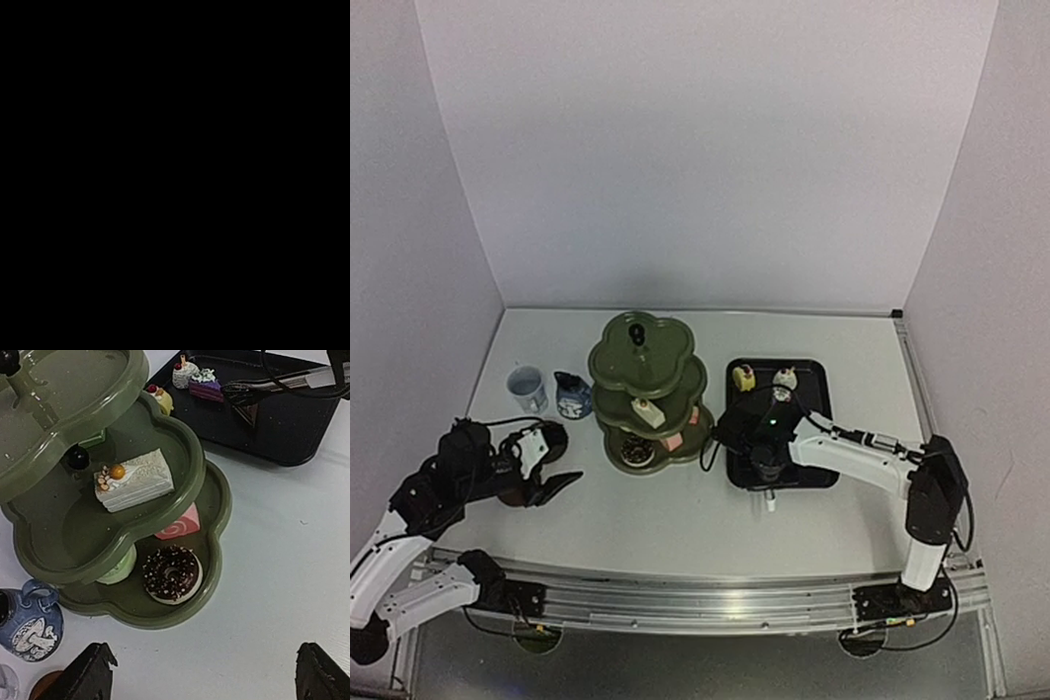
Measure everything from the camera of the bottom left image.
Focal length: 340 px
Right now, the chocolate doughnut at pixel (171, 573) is 29 centimetres from the gripper tips.
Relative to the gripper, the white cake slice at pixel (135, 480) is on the left.
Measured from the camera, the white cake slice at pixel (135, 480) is 28 centimetres away.
